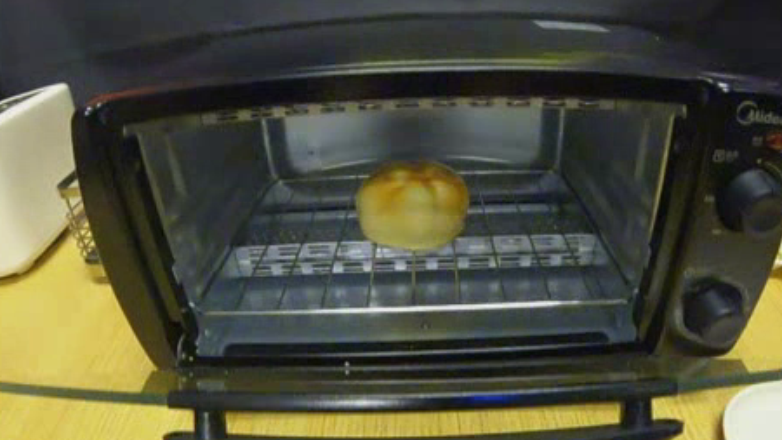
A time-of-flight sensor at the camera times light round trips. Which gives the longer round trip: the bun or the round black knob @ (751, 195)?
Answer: the bun
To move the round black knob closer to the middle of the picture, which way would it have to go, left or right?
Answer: left
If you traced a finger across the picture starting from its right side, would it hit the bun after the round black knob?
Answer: yes
